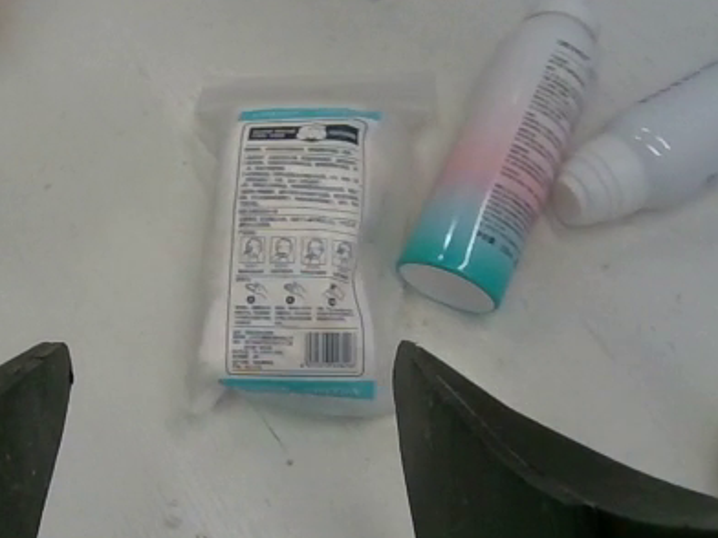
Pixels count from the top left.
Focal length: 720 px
1. In the photo, do the fingertips sit to the right or to the left of the sachet pack at pixel column 297, row 246?
left
2. Would the gripper fingertips undershoot the tube at pixel column 508, row 154 given a forward move of 6 centimetres?
yes
3. Which direction, right or left, gets the tube at pixel column 508, row 154 over to the sachet pack at pixel column 297, row 246?
left
4. In the image, to move the tube at pixel column 508, row 154 to the sachet pack at pixel column 297, row 246, is the direction down or up?
down
